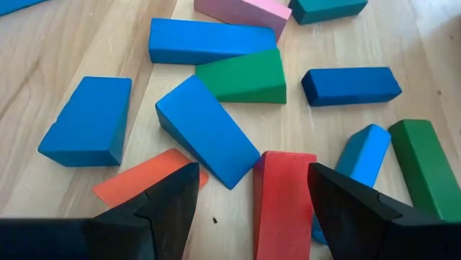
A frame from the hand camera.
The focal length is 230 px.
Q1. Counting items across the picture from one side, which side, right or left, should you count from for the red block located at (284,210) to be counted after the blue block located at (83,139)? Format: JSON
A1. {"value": "left"}

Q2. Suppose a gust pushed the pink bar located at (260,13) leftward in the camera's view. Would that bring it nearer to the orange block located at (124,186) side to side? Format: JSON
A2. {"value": "yes"}

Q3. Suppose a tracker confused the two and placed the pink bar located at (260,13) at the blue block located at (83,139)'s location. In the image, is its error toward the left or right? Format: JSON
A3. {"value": "left"}

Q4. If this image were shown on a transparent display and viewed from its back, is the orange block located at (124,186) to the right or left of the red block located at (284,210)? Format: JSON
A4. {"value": "right"}

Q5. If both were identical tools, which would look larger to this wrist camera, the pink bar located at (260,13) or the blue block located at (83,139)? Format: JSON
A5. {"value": "the blue block"}

